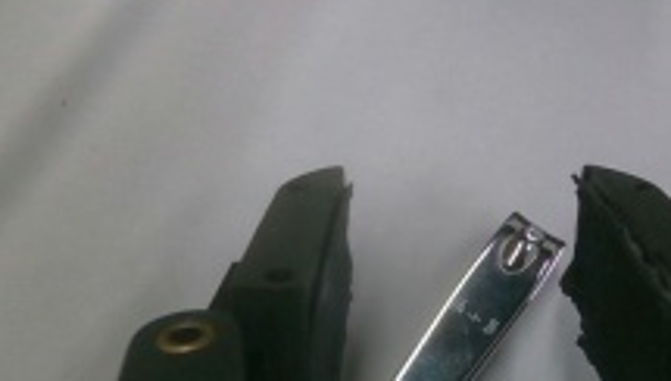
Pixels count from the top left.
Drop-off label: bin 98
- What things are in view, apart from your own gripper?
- A silver nail clipper on a pale surface.
- Say which is more distant from the camera: the spot at pixel (x=385, y=301) or the point at (x=123, y=42). Tell me briefly.
- The point at (x=123, y=42) sits farther back.
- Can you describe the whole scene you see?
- A shiny silver nail clipper lies on a plain whitish surface, partly cut off by the bottom of the view. My two dark gripper fingers are on either side of it, with rough, worn-looking inner edges. The background is otherwise almost empty, with soft shadows.
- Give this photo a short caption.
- Nail clipper between dark gripper fingers
- From the camera's point of view, is the spot at pixel (x=475, y=304) or the spot at pixel (x=407, y=123) farther away? Tell me briefly.
- The spot at pixel (x=407, y=123) is the more distant one.
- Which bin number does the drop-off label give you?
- Bin 98
